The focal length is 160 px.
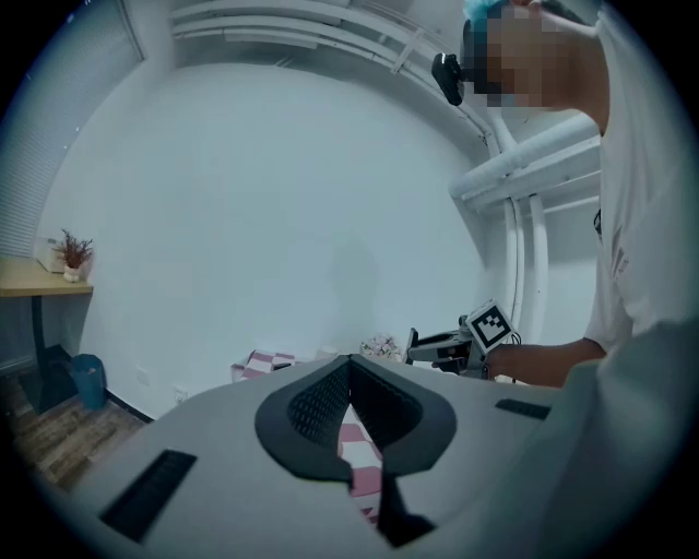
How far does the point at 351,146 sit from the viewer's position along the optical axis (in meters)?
0.811

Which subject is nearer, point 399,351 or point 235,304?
point 235,304

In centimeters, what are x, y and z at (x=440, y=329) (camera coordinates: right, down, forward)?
(60.8, 34.0, 97.8)

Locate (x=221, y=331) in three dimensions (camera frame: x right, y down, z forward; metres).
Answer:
(-0.561, 0.238, 0.605)

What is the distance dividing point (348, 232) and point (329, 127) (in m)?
0.678

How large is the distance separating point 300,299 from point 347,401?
0.658 meters

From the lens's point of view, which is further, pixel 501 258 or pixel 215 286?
pixel 501 258

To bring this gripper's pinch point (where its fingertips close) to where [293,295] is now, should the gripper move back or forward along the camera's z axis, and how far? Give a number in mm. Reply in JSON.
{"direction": "forward", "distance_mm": 601}

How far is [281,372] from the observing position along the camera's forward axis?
8.3 centimetres

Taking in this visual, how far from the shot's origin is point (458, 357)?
0.263 meters

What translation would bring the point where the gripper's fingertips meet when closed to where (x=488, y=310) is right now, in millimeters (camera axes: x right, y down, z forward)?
(236, 4, 123)

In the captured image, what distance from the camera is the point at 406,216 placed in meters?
0.910

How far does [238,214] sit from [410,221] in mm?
904

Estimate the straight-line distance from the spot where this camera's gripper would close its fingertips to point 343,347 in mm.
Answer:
727

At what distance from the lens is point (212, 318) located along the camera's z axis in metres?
0.595

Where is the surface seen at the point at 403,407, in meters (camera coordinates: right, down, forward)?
(0.026, 0.061, 0.064)

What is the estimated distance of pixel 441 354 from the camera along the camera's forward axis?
0.275 metres

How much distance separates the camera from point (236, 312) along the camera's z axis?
632mm

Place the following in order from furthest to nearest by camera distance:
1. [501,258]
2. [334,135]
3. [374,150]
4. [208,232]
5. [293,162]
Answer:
[501,258] > [374,150] > [334,135] > [293,162] > [208,232]

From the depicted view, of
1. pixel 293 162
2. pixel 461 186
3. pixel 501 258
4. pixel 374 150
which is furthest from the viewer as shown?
pixel 501 258

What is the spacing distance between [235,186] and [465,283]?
1.543m

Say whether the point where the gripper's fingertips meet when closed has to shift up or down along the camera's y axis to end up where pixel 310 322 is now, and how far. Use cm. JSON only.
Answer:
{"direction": "down", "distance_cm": 15.3}

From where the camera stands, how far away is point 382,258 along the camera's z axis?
2.789ft

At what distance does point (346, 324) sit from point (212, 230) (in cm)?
76.4

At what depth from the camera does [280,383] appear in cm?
7.2

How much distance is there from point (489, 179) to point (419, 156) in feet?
1.659

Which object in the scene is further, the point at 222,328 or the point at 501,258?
the point at 501,258
